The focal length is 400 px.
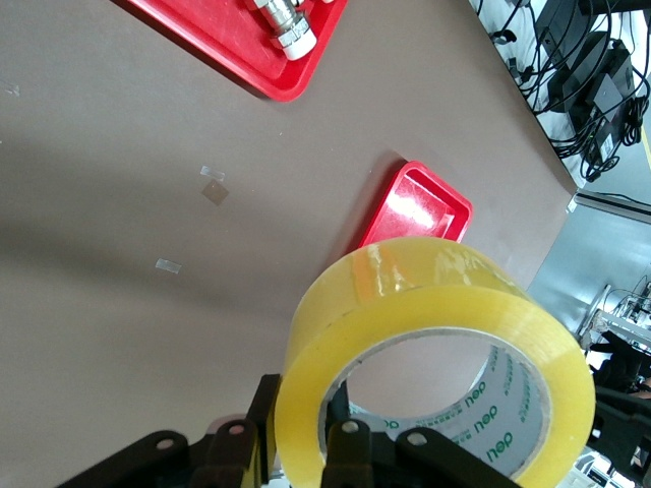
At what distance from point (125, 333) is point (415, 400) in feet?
2.550

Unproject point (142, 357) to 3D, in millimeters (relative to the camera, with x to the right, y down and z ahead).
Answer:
(-252, 148, 532)

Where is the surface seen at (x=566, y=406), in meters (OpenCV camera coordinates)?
(0.080, 0.053, 0.132)

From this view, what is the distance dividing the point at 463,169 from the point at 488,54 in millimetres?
213

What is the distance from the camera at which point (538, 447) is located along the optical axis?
139mm

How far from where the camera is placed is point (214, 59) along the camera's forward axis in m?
0.431

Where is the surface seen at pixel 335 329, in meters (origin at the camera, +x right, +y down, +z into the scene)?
(0.002, 0.025, 0.122)

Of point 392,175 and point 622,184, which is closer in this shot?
point 392,175

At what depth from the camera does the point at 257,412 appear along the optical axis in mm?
131

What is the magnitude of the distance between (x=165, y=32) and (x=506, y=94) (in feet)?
2.169

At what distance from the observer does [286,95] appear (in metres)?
0.490

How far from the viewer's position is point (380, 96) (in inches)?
23.89

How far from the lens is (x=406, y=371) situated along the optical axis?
94.9cm

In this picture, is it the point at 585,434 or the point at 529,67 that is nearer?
the point at 585,434

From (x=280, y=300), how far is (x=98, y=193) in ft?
1.019

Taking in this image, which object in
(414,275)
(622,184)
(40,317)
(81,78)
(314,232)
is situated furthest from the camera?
(622,184)

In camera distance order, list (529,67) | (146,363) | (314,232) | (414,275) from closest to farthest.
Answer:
1. (414,275)
2. (146,363)
3. (314,232)
4. (529,67)

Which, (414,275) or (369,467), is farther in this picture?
(414,275)

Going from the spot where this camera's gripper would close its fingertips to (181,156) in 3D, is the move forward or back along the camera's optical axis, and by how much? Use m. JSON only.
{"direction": "forward", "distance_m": 0.301}

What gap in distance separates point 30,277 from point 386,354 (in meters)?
0.669

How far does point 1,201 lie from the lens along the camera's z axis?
0.380 m

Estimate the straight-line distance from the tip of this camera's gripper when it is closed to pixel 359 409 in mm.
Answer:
32

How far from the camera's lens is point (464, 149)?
0.781m

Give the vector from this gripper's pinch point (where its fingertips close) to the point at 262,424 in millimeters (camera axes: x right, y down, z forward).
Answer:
(-11, -6, -38)

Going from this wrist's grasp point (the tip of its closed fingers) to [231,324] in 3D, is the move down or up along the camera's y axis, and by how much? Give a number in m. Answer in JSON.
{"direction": "down", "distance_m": 0.054}

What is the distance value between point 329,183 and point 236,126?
0.175 metres

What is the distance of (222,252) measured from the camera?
1.792ft
